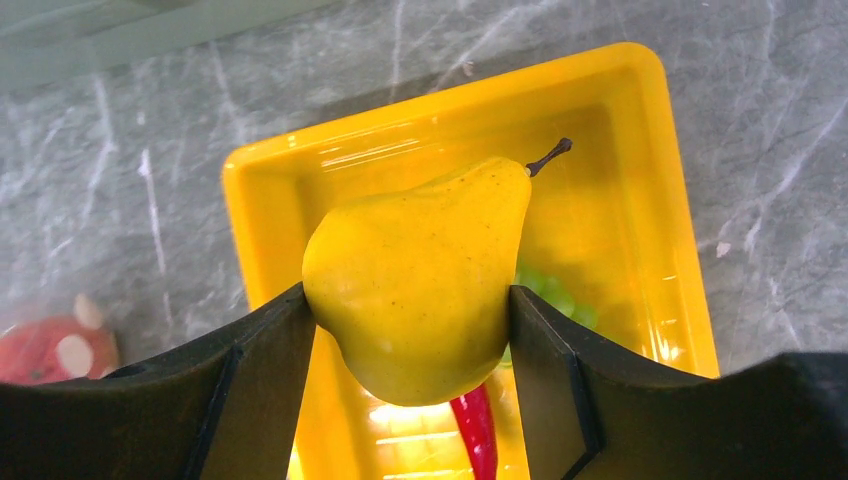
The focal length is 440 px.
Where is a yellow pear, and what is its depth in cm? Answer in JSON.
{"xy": [410, 255], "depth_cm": 12.1}
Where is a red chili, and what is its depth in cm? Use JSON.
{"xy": [472, 409], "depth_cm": 27.4}
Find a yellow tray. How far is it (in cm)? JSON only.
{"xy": [608, 239], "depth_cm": 27.4}
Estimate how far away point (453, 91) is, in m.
0.229
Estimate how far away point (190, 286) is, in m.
0.340
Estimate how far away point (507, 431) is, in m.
0.297
